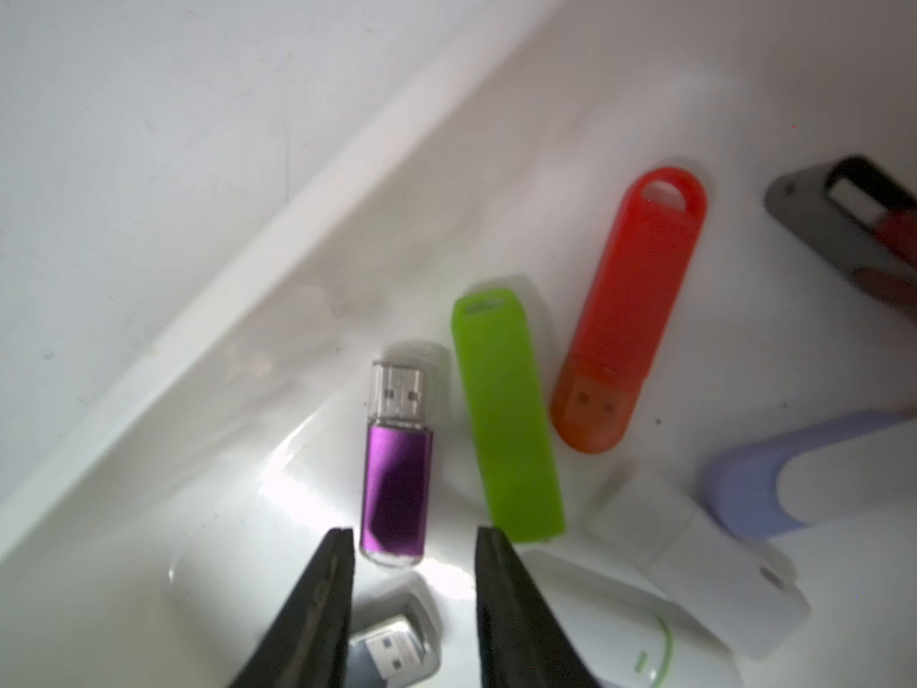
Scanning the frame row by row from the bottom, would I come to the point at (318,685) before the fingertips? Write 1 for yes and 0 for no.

1

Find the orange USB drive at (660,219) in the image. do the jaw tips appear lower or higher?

lower

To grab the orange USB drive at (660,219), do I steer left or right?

right

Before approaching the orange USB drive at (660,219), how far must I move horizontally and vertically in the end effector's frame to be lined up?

5.6 centimetres to the right; 6.4 centimetres up

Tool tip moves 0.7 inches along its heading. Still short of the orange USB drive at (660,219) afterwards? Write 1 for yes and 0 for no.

1

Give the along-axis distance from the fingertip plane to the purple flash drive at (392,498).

1.3 centimetres

